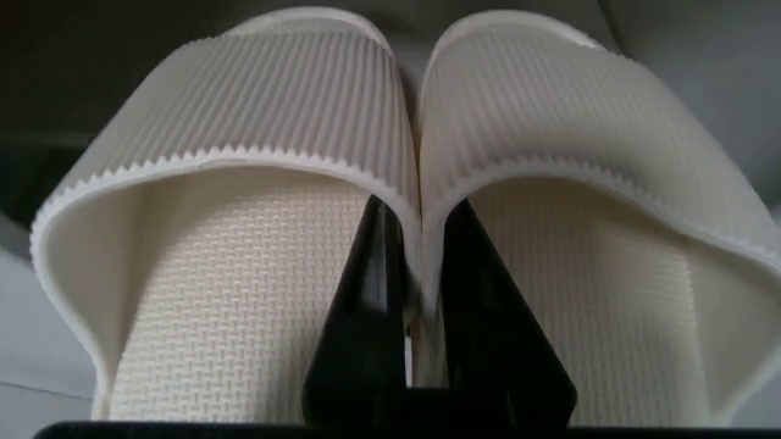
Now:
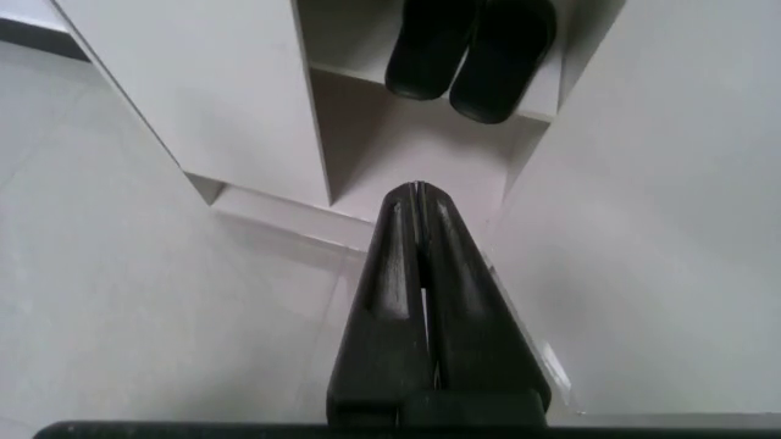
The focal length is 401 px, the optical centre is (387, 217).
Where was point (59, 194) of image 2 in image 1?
out of view
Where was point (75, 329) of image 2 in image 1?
out of view
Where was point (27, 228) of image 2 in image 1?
out of view
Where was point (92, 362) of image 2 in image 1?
out of view
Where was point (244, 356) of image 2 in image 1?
out of view
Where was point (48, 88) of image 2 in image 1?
out of view
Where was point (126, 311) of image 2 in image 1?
out of view
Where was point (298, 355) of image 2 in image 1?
out of view
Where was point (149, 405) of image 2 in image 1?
out of view
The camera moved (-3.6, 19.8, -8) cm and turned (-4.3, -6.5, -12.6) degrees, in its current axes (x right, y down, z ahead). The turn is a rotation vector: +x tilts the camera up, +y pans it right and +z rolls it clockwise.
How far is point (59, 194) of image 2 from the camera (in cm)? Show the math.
In image 1: out of view, so can't triangulate
Depth by eye ~ 83.9 cm
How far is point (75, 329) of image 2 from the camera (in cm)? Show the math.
In image 1: out of view, so can't triangulate
Depth by eye ~ 76.0 cm
